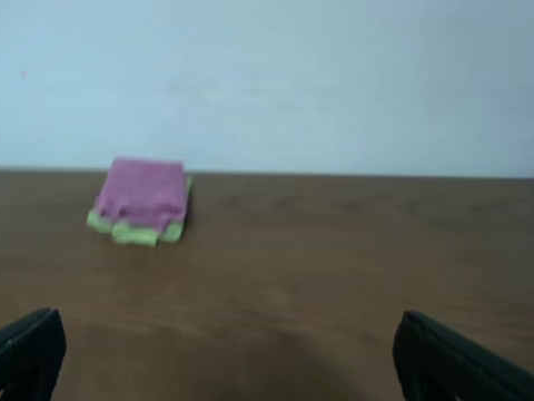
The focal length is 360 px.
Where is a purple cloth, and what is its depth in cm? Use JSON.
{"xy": [140, 199], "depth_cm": 49.3}
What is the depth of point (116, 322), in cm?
40.8
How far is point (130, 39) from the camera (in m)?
0.598
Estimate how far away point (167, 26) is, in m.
0.582
